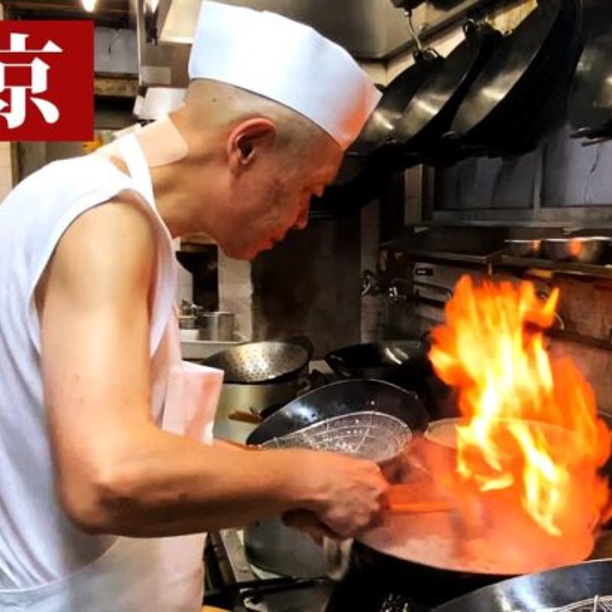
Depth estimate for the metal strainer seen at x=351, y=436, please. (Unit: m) 1.90 m.
